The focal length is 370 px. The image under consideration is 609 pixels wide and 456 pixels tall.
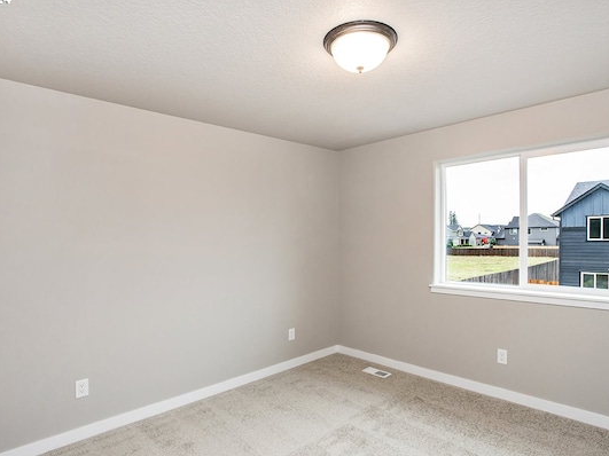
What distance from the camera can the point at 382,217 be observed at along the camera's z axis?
4.00 meters

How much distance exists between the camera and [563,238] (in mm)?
2865

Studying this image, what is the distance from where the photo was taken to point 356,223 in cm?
429

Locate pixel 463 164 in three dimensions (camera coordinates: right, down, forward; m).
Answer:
(1.56, -0.62, 3.54)

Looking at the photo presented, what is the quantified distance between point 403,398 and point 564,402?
1216mm

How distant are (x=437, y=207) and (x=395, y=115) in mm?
1041

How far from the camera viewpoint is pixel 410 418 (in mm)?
2771

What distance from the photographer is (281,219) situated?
156 inches

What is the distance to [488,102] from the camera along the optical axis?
280 cm

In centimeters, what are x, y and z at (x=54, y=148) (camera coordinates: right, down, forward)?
(-169, -54, 264)

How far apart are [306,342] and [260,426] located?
1.45 meters

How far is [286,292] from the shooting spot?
13.0 feet

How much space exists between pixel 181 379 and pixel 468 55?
318cm

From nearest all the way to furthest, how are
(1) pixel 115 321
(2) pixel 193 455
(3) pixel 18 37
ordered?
(3) pixel 18 37 < (2) pixel 193 455 < (1) pixel 115 321

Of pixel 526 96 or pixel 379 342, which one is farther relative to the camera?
pixel 379 342

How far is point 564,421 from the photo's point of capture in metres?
2.61

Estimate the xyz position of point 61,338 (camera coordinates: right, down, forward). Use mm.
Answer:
(-1649, 755, 2630)

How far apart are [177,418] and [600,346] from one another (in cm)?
318

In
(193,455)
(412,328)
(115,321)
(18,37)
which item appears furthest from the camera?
(412,328)

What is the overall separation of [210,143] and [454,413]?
3.05m

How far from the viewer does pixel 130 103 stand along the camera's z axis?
2893mm

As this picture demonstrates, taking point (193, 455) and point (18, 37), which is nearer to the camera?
point (18, 37)

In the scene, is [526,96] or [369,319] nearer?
[526,96]
